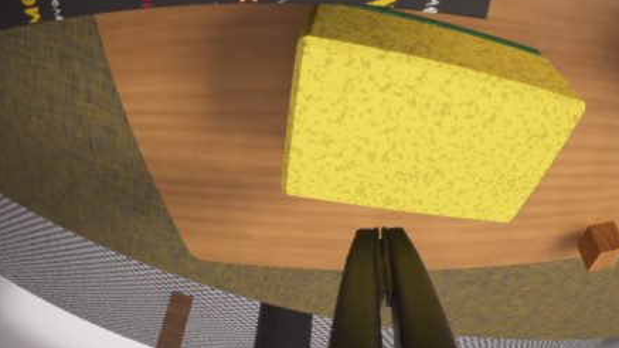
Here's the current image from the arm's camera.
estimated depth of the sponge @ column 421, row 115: 9.5 centimetres
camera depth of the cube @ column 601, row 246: 17.0 centimetres
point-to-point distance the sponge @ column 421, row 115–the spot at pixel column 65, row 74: 16.6 centimetres
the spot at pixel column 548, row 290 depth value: 24.8 centimetres
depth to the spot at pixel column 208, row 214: 20.3 centimetres
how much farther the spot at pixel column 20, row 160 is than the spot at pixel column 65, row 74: 5.3 centimetres
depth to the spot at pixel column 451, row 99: 9.0 centimetres
